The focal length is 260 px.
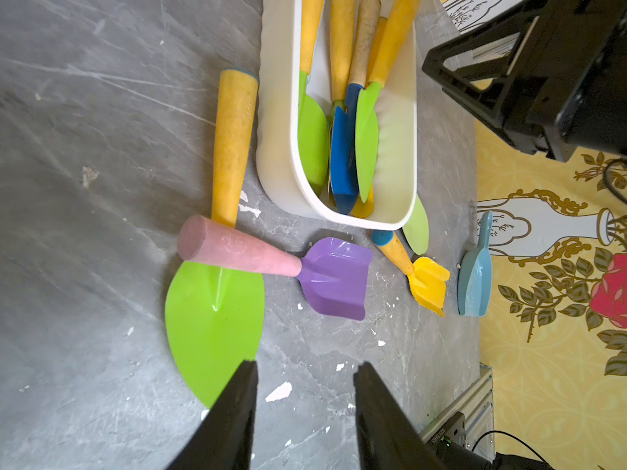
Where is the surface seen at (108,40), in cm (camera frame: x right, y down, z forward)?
(-12.2, -10.8, 14.6)

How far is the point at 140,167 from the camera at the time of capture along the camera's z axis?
15.6 centimetres

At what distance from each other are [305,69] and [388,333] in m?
0.299

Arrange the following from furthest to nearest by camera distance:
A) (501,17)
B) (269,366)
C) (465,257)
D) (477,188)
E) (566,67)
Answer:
(477,188) → (465,257) → (269,366) → (501,17) → (566,67)

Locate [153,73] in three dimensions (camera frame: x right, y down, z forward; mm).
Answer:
(-104, -98, 162)

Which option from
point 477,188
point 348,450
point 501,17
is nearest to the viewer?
point 501,17

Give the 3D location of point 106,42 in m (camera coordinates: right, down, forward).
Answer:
(-0.122, -0.106, 0.145)

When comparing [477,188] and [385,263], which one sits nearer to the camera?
[385,263]

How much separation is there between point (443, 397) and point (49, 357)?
0.522 metres

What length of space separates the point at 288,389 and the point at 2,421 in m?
0.175

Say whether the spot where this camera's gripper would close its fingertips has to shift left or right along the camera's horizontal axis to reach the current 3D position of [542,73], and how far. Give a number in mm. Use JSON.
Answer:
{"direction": "right", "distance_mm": 125}

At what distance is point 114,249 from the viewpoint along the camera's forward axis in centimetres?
14.7

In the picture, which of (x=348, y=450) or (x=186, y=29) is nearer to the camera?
(x=186, y=29)

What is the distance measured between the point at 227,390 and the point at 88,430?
127mm

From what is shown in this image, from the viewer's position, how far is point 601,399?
53.3 centimetres

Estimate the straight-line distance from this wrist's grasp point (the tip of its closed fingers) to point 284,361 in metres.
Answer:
0.146

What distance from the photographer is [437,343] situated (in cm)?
45.1

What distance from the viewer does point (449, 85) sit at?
0.196 metres

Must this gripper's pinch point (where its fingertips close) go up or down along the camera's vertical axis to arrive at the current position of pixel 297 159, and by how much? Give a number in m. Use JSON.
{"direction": "up", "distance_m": 0.092}

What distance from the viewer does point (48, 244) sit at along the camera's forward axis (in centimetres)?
12.7

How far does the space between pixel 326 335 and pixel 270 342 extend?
0.068 metres

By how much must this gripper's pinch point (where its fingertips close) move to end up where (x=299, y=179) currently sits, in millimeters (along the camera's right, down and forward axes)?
(-4, -81, 68)

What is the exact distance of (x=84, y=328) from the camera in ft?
0.448

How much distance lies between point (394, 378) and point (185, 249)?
32.2 cm

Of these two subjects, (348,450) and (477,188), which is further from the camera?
(477,188)

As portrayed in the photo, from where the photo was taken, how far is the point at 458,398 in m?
0.506

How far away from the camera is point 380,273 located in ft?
1.111
